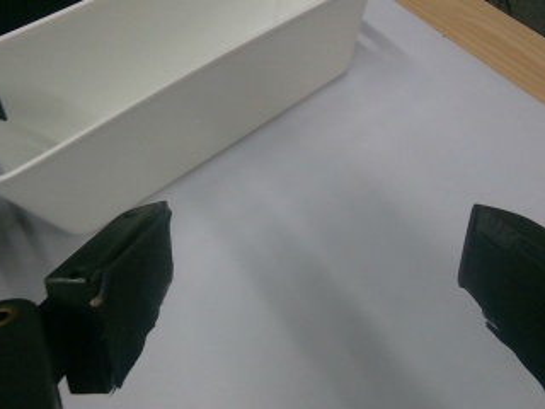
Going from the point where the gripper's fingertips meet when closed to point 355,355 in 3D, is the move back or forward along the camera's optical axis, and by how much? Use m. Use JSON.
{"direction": "forward", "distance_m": 0.116}

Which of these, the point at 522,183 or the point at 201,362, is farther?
the point at 522,183

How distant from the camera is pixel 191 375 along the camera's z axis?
0.227m

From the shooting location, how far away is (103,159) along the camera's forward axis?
21.1cm

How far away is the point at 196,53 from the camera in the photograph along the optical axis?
0.316 m

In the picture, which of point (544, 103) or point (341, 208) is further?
point (544, 103)

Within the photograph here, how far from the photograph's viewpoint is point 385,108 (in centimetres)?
30.7

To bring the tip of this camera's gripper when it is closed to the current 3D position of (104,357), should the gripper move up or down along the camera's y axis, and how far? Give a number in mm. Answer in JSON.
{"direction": "down", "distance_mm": 20}

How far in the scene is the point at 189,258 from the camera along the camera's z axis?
25.8cm

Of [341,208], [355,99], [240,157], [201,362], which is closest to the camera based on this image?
[201,362]

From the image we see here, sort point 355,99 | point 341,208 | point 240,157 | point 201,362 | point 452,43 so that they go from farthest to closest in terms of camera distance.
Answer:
point 452,43, point 355,99, point 240,157, point 341,208, point 201,362

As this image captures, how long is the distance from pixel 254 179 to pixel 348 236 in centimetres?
8.1

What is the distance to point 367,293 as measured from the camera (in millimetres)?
244

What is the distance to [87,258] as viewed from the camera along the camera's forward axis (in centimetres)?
6.6

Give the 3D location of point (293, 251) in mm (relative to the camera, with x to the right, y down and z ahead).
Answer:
(15, 33, 258)

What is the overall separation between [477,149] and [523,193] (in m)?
0.047

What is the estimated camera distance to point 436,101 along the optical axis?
0.309 m

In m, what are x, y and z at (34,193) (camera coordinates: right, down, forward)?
(-0.126, -0.006, 0.197)

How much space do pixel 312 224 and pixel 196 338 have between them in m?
0.109

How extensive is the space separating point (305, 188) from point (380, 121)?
0.288 ft

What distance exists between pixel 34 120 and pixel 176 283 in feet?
0.519

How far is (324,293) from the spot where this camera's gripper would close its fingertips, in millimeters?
145

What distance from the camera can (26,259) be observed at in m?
0.263

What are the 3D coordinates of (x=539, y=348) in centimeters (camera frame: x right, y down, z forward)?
(5.0, 2.7, 6.8)

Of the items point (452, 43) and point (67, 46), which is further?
point (452, 43)

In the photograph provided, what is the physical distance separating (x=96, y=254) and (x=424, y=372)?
0.220 meters

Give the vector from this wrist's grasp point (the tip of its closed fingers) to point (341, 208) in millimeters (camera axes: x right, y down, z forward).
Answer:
(40, -3, 158)
